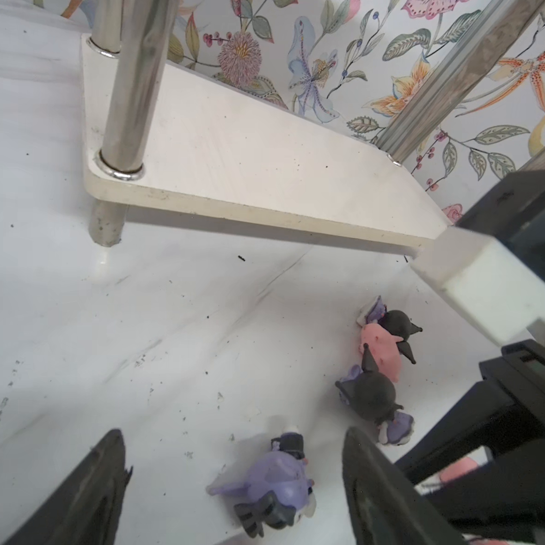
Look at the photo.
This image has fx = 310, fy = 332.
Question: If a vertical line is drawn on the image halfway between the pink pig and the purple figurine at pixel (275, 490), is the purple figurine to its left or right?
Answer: Left

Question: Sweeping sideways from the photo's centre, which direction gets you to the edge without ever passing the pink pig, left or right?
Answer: Left

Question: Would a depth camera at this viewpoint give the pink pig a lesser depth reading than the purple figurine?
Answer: No

